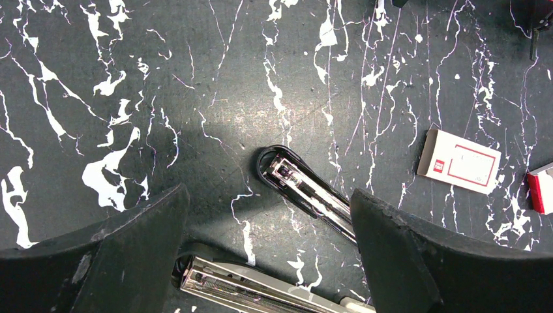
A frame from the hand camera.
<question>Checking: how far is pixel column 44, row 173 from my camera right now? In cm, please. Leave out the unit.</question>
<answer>17.7</answer>
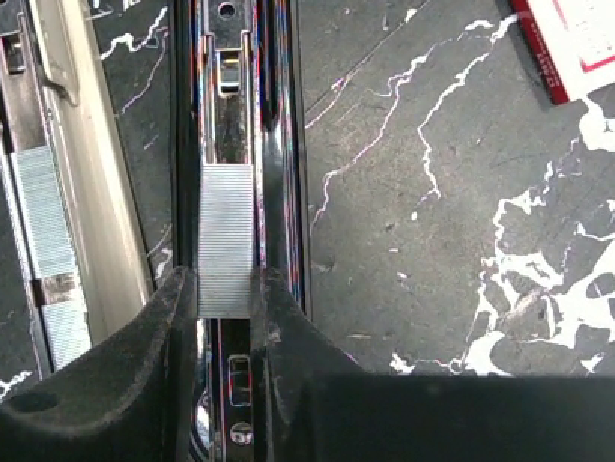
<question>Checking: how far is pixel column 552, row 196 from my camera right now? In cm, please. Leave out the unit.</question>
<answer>19.5</answer>
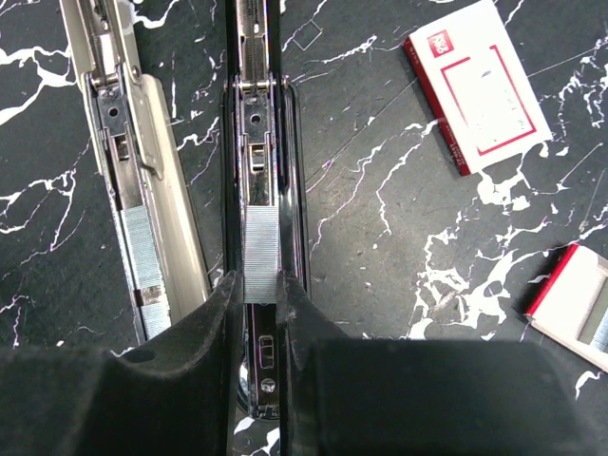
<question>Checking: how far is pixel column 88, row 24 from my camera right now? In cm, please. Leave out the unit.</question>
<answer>17.1</answer>
